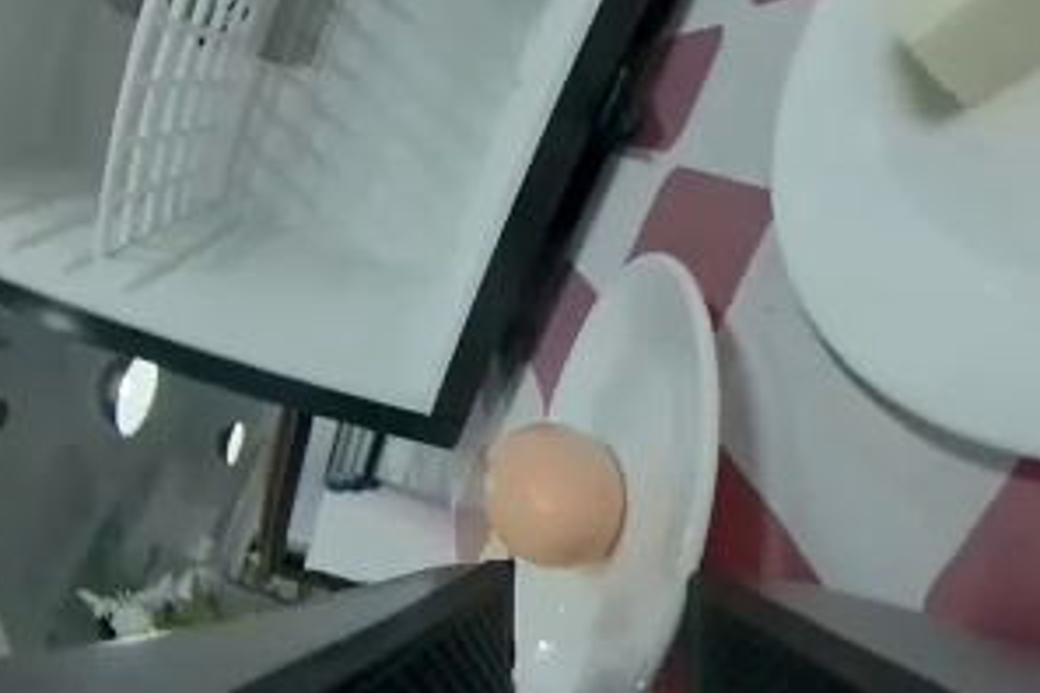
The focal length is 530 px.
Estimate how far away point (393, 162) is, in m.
0.436
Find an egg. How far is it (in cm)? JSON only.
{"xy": [558, 502], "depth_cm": 15.0}
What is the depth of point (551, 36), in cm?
28.1
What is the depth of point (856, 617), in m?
0.080
